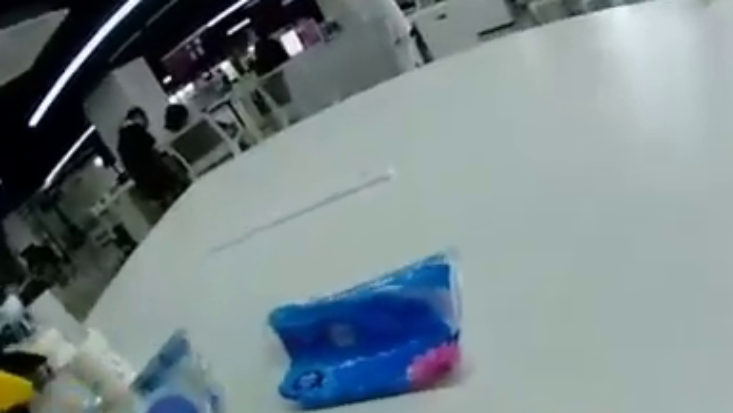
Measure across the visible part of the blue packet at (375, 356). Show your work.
Actual size ~ 7.5 cm
Opposite edges: (353, 288), (389, 395)
Size in pixels = sqrt((389 - 353)**2 + (395 - 288)**2) = 113 px
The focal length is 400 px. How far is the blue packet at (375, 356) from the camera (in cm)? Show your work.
Distance = focal length * actual size / size in pixels = 400 * 7.5 / 113 = 26.5 cm
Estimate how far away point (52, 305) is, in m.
1.617
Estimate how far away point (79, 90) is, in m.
3.857
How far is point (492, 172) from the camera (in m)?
0.383
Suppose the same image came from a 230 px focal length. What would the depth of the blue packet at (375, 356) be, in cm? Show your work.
Distance = focal length * actual size / size in pixels = 230 * 7.5 / 113 = 15.3 cm
